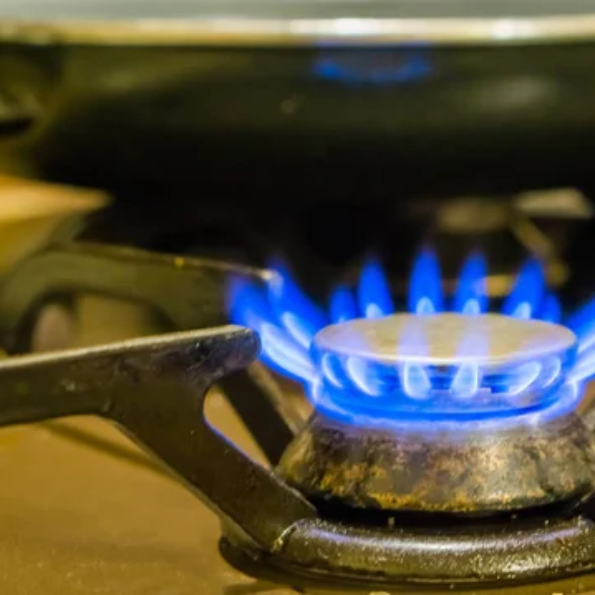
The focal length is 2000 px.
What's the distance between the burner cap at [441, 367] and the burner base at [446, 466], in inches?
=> roughly 1 inch
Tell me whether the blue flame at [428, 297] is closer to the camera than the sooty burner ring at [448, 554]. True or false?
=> false
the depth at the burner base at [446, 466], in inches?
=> roughly 18 inches
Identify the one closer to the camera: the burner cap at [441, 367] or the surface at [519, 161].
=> the burner cap at [441, 367]
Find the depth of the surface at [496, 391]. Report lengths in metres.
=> roughly 0.46 metres
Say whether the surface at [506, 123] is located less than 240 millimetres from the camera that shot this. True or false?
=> false
